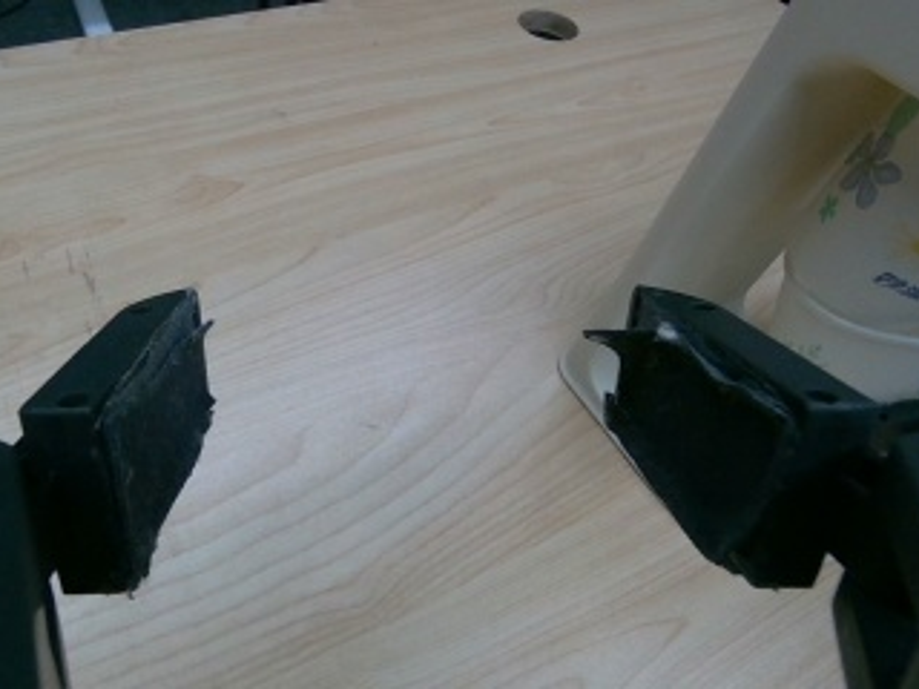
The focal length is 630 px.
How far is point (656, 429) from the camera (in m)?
0.097
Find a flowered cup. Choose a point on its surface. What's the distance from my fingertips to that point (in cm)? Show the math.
Where the fingertips would meet: at (398, 317), depth: about 10.8 cm
Flowered cup: at (883, 248), depth: about 18.0 cm
Forward = object depth - fingertip depth = 18.0 - 10.8 = 7.2 cm
Right of the fingertips: about 14.5 cm
Down from the fingertips: about -2.4 cm
Straight-line distance = sqrt(forward^2 + right^2 + down^2) = sqrt(7.2^2 + 14.5^2 + (-2.4)^2) = 16.4 cm
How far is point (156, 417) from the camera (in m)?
0.085
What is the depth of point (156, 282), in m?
0.306
